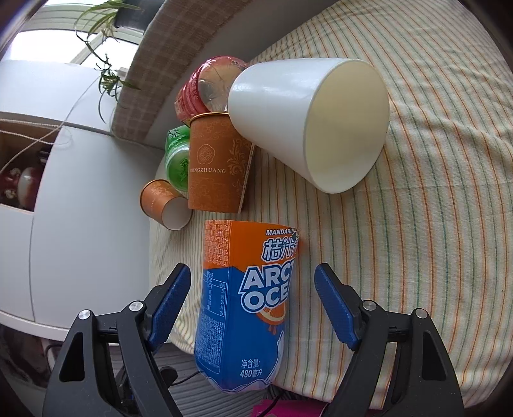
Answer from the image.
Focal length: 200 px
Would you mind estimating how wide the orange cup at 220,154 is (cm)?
5.3
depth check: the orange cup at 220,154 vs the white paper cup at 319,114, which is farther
orange cup
